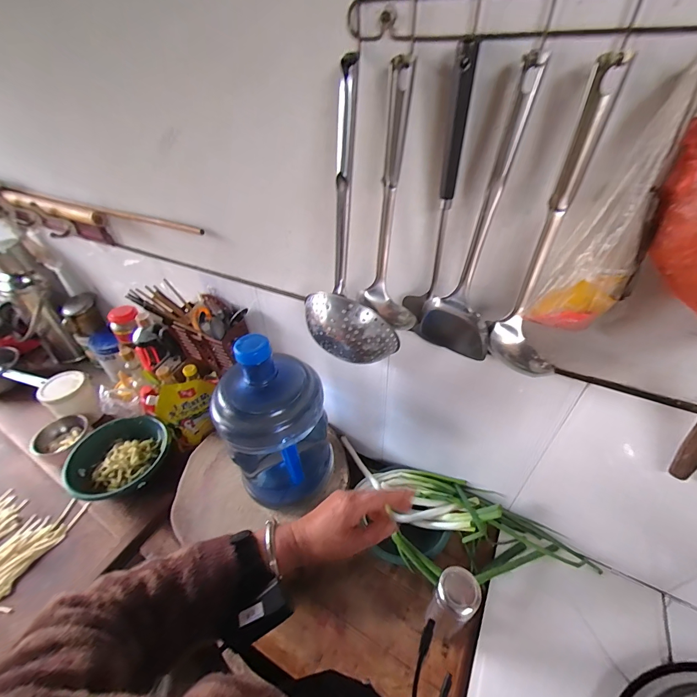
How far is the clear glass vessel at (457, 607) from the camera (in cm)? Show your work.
Edge pixels: (466, 569), (440, 638)
Actual size ≈ 12.4 cm
Size in the image = √((466 − 440)² + (638 − 569)²) = 74 px
Focal length ≈ 340 px
Distance from the camera = focal length × actual size ÷ size in the image = 340 × 12.4 ÷ 74 = 57.0 cm
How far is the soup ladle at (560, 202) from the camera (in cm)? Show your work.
Edge pixels: (603, 53), (522, 373)
Actual size ≈ 36.6 cm
Size in the image = √((603 − 522)² + (373 − 53)²) = 330 px
Distance from the camera = focal length × actual size ÷ size in the image = 340 × 36.6 ÷ 330 = 37.7 cm
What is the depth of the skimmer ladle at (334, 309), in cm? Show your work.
Edge pixels: (341, 58), (386, 358)
Actual size ≈ 41.7 cm
Size in the image = √((386 − 341)² + (358 − 58)²) = 303 px
Distance from the camera = focal length × actual size ÷ size in the image = 340 × 41.7 ÷ 303 = 46.8 cm
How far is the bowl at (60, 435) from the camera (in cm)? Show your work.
Edge pixels: (30, 450), (88, 420)
Actual size ≈ 17.2 cm
Size in the image = √((88 − 30)² + (450 − 420)²) = 65 px
Distance from the camera = focal length × actual size ÷ size in the image = 340 × 17.2 ÷ 65 = 90.0 cm
